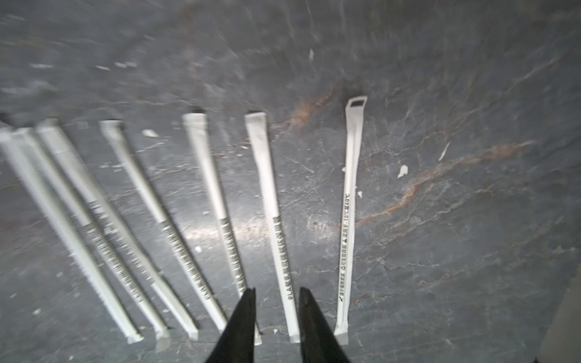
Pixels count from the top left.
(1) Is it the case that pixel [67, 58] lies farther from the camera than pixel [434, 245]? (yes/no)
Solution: No
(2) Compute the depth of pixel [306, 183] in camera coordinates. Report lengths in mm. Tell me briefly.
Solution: 172 mm or so.
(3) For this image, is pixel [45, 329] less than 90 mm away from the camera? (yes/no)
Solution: No
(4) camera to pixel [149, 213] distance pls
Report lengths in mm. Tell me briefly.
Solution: Around 181 mm.
